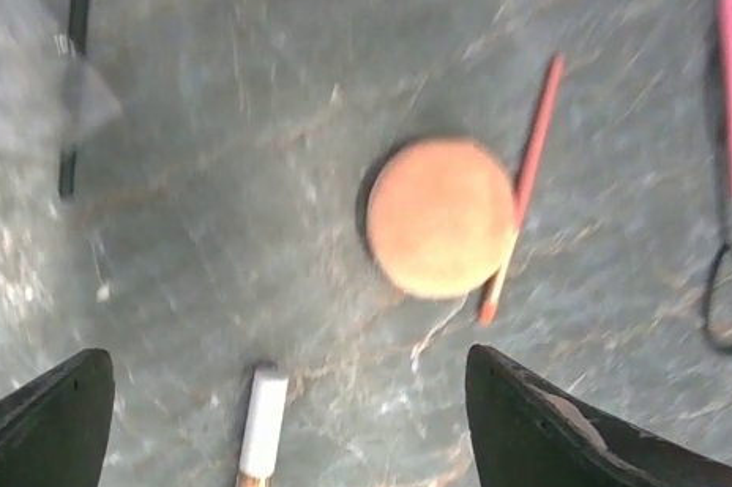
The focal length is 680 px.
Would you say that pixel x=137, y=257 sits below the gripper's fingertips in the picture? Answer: no
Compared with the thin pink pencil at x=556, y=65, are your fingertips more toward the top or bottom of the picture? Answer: bottom
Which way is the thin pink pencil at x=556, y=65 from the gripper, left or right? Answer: right
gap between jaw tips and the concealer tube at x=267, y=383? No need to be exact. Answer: around 11 centimeters
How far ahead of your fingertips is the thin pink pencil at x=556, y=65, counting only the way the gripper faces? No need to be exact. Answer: around 14 centimeters
